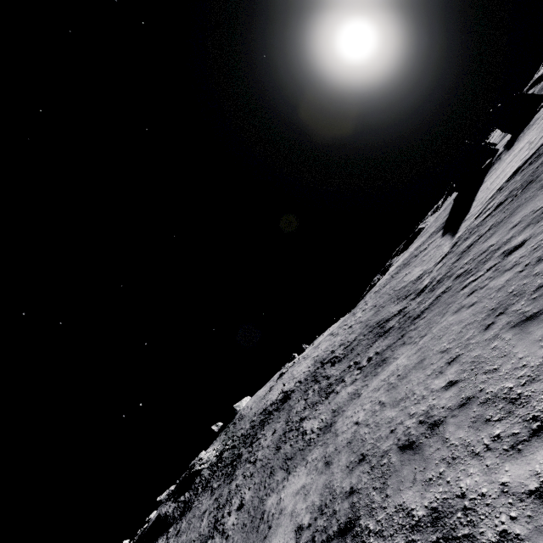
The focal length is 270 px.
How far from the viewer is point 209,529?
70.3 ft

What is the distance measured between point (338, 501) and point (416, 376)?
15.1 ft

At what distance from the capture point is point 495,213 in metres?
15.4

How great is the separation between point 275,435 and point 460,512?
946 inches

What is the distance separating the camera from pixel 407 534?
478 centimetres

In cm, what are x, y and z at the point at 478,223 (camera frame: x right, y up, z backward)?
(1360, 316, -1788)

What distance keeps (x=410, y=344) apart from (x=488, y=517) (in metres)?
9.68

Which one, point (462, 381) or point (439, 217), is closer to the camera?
point (462, 381)

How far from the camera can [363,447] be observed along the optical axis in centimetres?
898

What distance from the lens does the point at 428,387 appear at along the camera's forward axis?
8078 mm

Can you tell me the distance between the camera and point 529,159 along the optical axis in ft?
56.2

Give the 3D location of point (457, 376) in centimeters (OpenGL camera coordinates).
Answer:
(486, -274, -709)

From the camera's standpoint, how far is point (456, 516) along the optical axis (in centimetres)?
417

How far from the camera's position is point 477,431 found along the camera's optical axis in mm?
5113

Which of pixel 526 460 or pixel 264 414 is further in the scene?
pixel 264 414

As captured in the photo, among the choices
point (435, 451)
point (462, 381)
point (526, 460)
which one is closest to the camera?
point (526, 460)

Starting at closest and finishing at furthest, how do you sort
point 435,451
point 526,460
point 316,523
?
point 526,460 → point 435,451 → point 316,523

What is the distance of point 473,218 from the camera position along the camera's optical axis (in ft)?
68.0

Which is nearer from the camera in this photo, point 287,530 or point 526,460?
point 526,460

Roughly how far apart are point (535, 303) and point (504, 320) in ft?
2.82

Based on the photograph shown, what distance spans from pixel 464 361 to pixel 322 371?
74.5 feet

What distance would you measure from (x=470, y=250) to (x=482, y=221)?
409 cm

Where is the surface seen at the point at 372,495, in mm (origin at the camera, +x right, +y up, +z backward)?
(2459, -5423, -6586)
